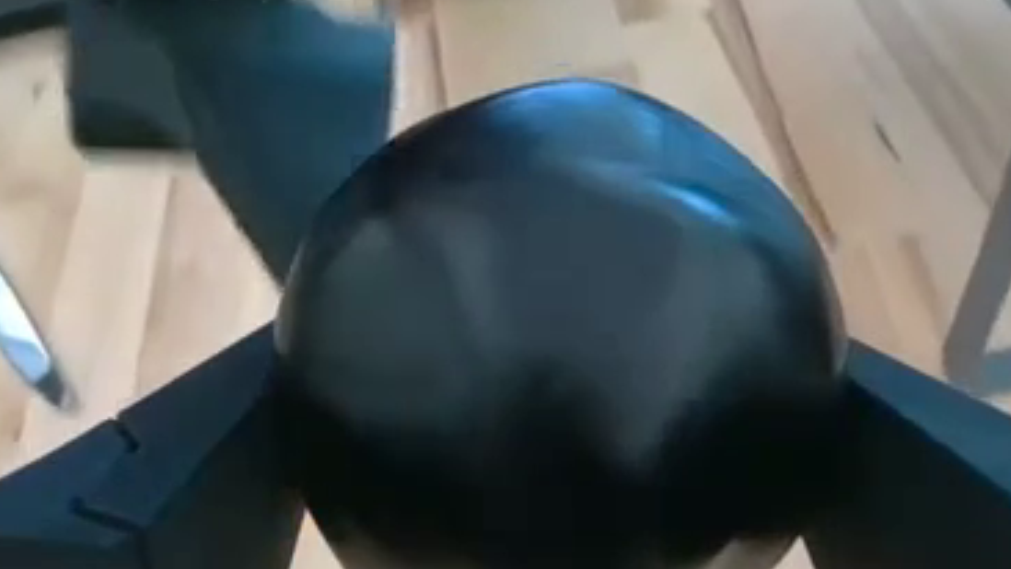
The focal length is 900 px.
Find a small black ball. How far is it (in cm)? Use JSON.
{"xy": [551, 341], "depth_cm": 6.9}
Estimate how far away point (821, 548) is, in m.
0.091
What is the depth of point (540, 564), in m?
0.071
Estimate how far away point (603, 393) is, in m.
0.068
